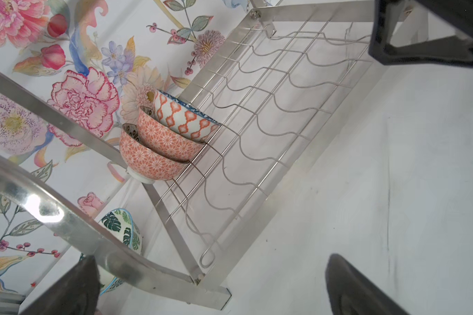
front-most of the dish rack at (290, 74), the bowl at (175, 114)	bowl
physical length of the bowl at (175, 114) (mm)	95
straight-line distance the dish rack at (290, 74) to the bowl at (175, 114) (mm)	208
